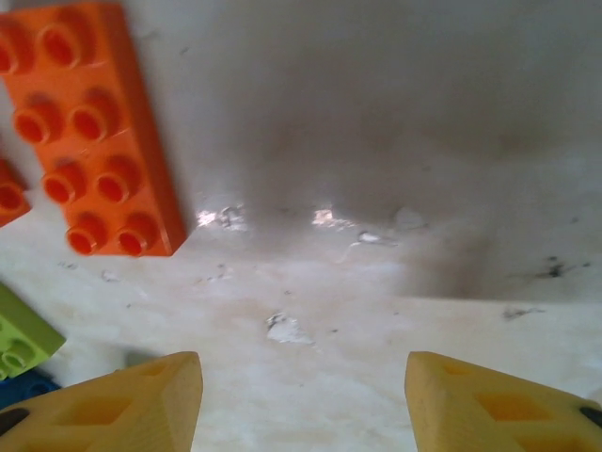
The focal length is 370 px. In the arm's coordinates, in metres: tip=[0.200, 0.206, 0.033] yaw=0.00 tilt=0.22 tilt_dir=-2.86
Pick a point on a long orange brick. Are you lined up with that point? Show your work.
Long orange brick: at (95, 132)
Going straight down, the gripper lands at: (320, 302)
Offset right in the image ≈ -0.053 m
Offset up in the image ≈ 0.054 m
Image right, in the arm's axes = (cos(yaw), sin(yaw)) = (cos(0.00), sin(0.00)) = (1.000, 0.000)
Image up, in the arm's axes = (-sin(yaw), cos(yaw)) = (0.000, 1.000)
Move = offset right · image right + offset up · image up = -0.053 · (1.000, 0.000) + 0.054 · (0.000, 1.000) = (-0.053, 0.054) m
New position = tip + move = (0.200, 0.206) + (-0.053, 0.054) = (0.147, 0.260) m
Distance to move = √((-0.053)² + 0.054²) = 0.076 m
Lined up (within 0.02 m)? 0.076 ≥ 0.02, so no
